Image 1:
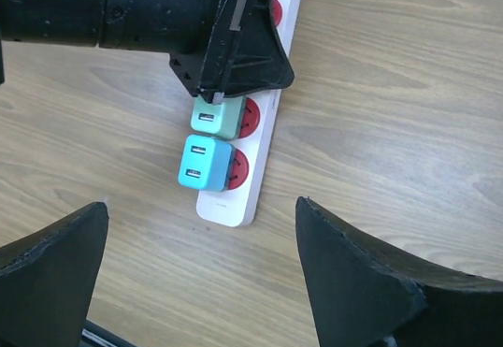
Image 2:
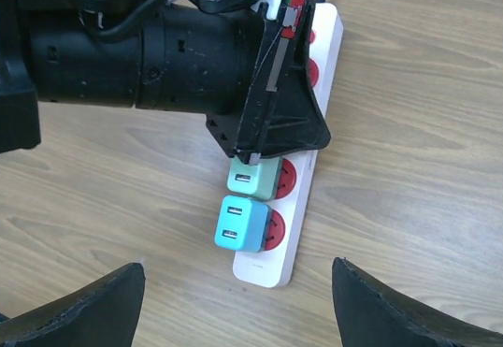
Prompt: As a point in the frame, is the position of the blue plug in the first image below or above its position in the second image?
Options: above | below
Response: above

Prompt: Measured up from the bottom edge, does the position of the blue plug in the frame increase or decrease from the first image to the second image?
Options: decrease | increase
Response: decrease

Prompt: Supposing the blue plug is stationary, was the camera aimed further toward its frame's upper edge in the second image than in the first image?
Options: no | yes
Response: yes

